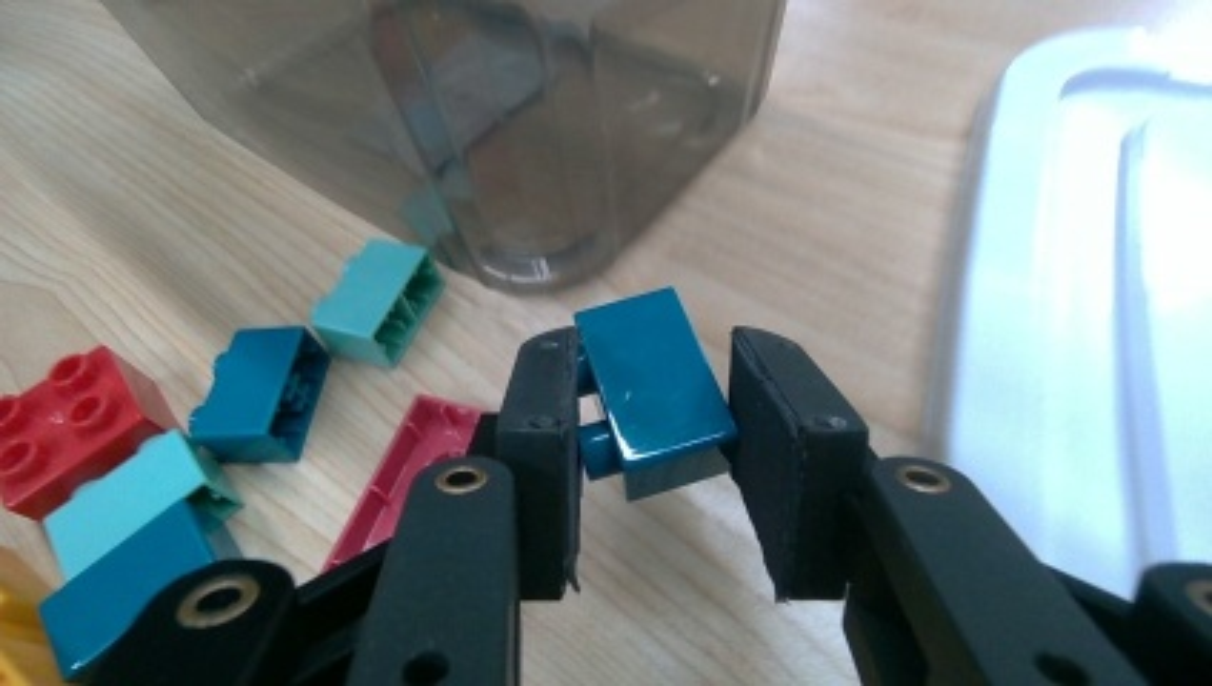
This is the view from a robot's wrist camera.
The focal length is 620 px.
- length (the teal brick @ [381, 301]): 36 millimetres.
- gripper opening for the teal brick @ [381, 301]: 23 millimetres.
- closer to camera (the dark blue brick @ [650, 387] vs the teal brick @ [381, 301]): The dark blue brick.
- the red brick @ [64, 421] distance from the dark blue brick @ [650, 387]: 145 millimetres.
